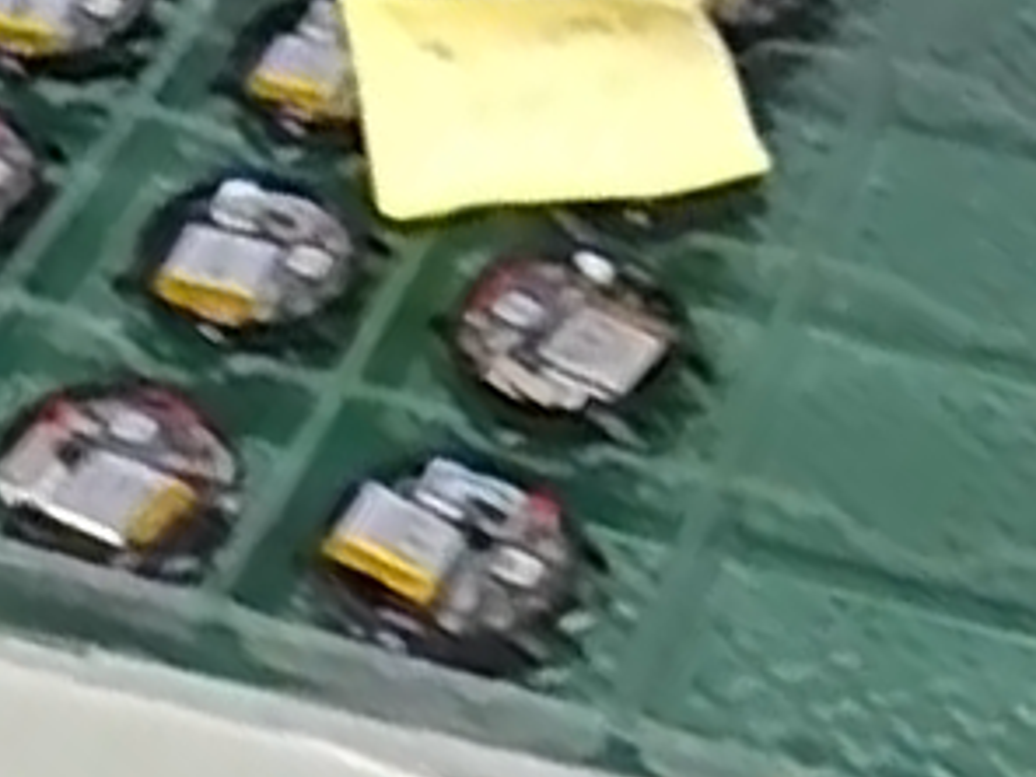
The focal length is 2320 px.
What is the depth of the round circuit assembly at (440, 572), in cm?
39.8
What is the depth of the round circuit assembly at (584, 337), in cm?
43.5
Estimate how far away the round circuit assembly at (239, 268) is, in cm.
45.3
